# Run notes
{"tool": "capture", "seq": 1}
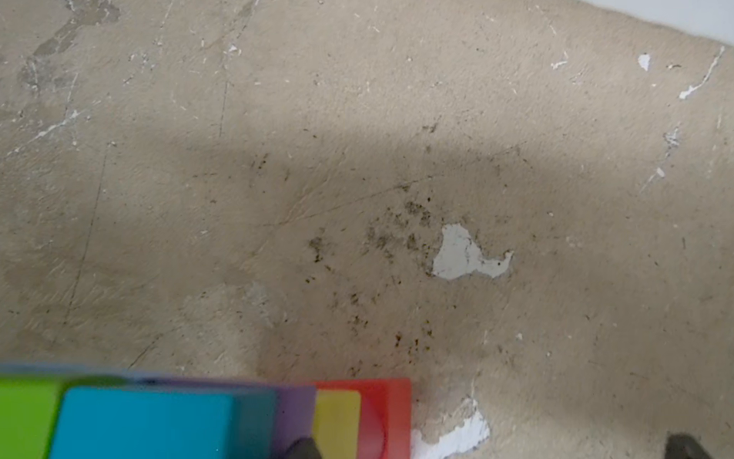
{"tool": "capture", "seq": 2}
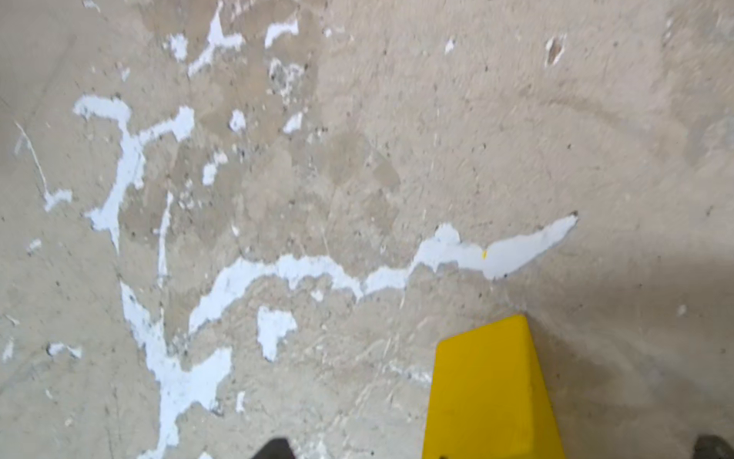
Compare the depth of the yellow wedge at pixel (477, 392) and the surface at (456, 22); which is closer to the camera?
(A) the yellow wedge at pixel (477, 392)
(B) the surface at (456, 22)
A
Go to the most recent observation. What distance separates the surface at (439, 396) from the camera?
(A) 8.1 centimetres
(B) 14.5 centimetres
B
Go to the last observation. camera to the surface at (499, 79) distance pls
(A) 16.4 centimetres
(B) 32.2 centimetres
A
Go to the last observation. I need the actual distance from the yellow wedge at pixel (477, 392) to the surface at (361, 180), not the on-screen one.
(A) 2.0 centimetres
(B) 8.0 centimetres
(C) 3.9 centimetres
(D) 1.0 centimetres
B
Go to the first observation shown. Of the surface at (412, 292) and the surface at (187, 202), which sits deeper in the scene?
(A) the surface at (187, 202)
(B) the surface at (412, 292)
A
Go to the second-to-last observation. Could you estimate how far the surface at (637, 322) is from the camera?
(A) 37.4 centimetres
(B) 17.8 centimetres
B
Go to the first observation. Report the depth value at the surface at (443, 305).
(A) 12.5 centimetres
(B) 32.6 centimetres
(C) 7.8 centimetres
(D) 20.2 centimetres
D
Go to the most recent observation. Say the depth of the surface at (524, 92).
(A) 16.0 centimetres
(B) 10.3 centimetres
A
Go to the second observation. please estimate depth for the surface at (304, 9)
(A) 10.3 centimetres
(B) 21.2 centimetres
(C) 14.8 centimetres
B
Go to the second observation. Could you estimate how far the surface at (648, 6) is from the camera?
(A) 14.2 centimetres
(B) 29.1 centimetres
A
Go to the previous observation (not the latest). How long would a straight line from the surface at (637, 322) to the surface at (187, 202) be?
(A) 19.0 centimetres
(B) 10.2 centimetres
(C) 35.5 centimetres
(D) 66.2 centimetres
A
